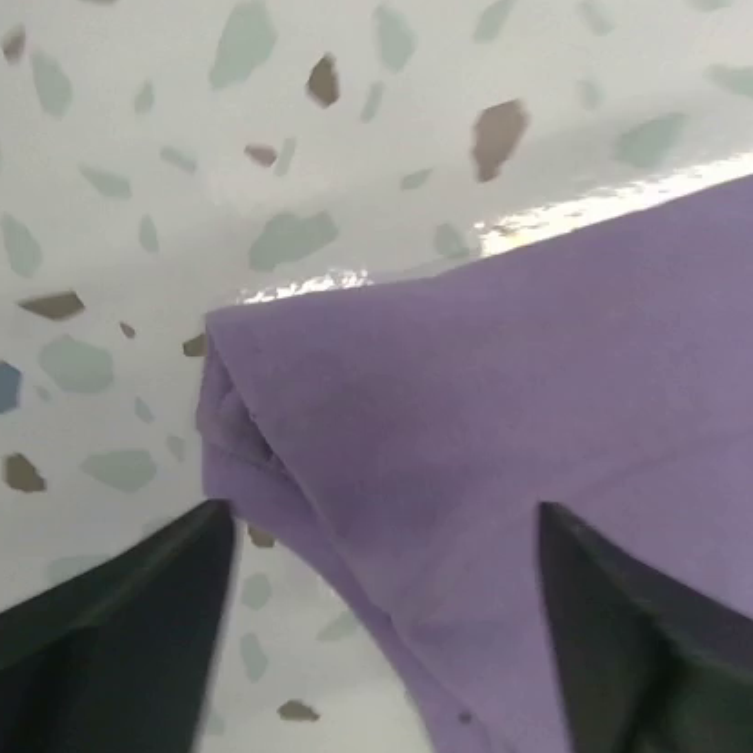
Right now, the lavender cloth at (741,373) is 12 cm from the gripper tips.
